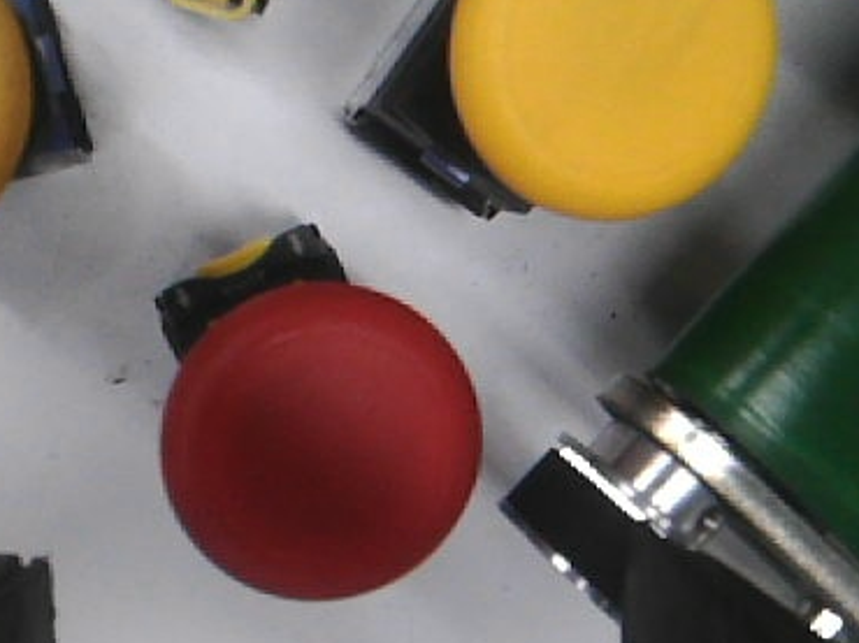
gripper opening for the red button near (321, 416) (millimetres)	37
